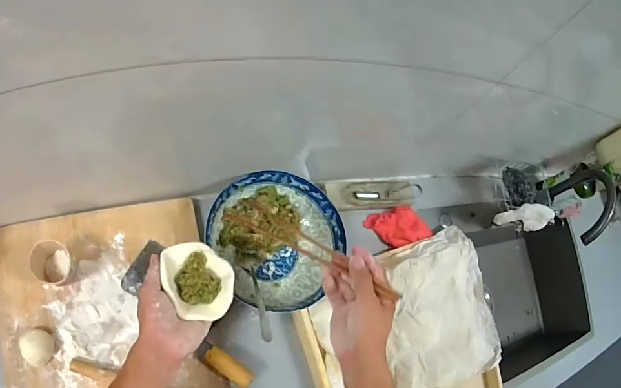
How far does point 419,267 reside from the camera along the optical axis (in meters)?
0.724

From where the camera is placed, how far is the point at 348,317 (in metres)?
0.471

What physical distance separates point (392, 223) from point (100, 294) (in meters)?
0.559

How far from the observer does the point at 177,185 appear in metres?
0.644

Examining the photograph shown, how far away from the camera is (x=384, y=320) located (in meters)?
0.461

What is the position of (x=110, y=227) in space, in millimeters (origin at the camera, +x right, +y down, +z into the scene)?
(-325, 47, 588)

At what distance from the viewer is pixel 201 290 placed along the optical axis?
0.474 m

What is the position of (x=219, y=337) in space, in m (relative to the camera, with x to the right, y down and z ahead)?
(-0.143, 0.230, 0.594)

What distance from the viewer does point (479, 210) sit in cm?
93.9

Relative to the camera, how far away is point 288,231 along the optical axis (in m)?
0.658

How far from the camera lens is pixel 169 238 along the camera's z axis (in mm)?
612

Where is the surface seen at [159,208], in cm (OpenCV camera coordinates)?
(-24.6, 2.0, 62.2)

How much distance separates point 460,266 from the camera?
762 millimetres
